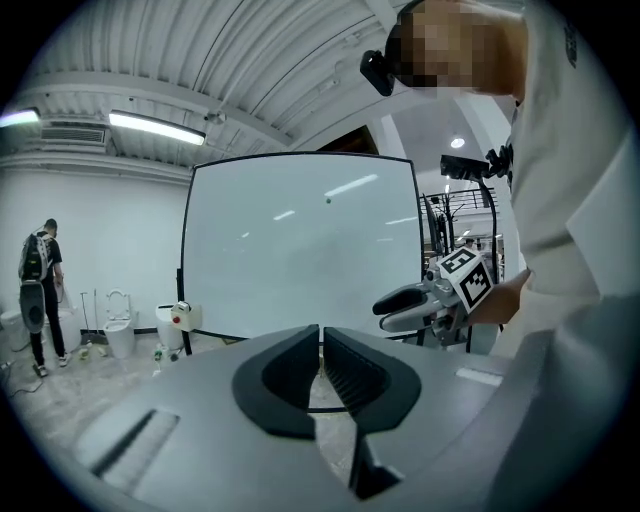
For this image, determine the depth of pixel (410, 143).

330 centimeters.

which is nearer, pixel (320, 121) or pixel (395, 168)

Pixel (395, 168).

Give the depth of the board seen at (299, 249) relative to the camera.

63 centimeters.

distance camera pixel (210, 146)

147 centimeters.

300 centimeters: is pixel (319, 122) farther than that from the camera? Write 1 for yes and 0 for no.

0

Looking at this photo, what's the depth of pixel (207, 283)?

61 centimeters.

